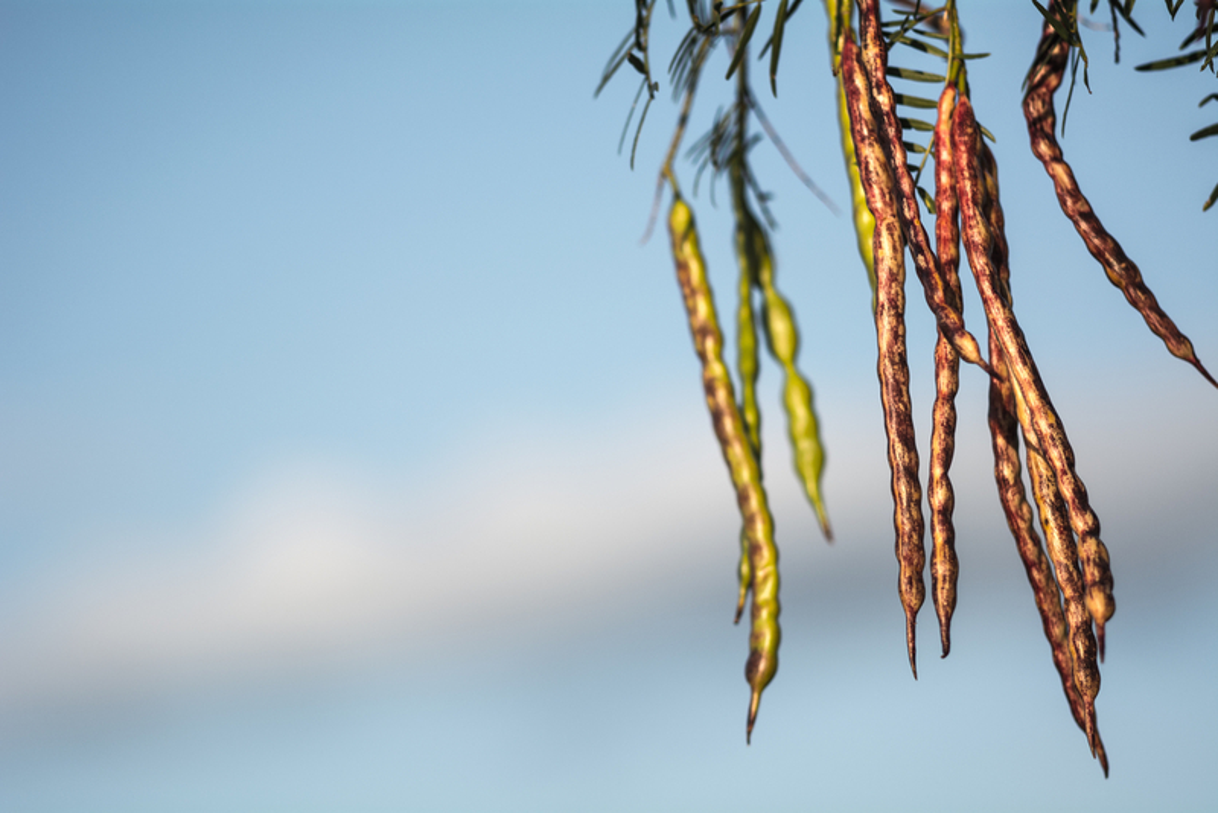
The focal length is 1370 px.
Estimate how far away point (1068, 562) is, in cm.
31.9
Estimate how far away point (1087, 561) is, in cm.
31.9
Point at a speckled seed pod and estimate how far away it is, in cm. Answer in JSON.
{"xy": [892, 346], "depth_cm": 32.4}
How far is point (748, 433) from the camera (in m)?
0.416
